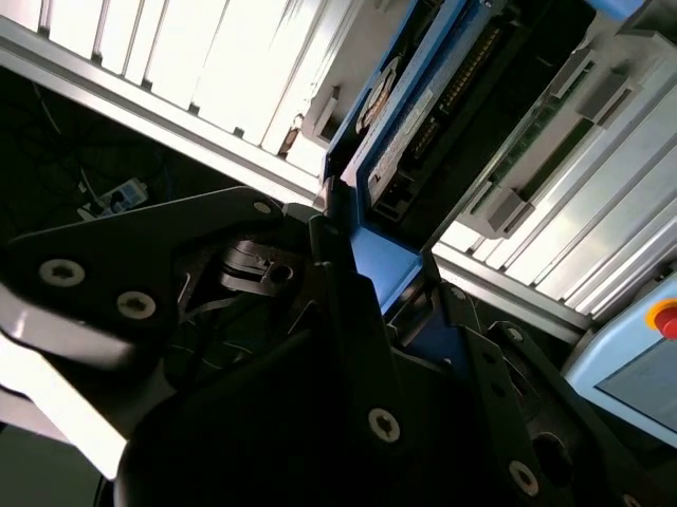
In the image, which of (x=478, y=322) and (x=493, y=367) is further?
(x=478, y=322)

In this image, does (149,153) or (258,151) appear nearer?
(258,151)

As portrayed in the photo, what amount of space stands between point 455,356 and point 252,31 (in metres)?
0.30

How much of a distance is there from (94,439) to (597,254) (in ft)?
1.47

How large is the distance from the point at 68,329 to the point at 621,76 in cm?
36.7

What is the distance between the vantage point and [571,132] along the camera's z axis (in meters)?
0.33

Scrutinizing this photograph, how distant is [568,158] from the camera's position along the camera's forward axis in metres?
0.34

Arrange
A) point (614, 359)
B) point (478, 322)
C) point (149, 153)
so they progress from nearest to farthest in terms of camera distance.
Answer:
point (478, 322), point (614, 359), point (149, 153)

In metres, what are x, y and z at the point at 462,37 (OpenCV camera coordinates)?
(0.035, -0.059, 0.114)

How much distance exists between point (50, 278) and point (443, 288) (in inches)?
3.88

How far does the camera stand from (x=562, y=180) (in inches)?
14.43

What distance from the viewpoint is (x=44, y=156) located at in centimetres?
124.1

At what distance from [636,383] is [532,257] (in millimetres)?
191

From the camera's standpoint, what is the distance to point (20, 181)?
127.8 centimetres

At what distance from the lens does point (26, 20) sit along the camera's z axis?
0.31 meters

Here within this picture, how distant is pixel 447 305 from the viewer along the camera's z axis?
11.8 cm

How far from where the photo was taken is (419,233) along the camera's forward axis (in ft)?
0.43

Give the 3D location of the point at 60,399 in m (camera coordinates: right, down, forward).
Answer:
(-0.044, 0.024, 0.066)

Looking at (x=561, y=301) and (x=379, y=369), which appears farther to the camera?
(x=561, y=301)

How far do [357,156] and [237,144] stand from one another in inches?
8.33

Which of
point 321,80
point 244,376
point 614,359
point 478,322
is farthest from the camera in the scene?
point 614,359

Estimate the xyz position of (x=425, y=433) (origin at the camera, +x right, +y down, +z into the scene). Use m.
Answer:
(0.016, 0.033, 0.076)

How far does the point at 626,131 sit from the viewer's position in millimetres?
343
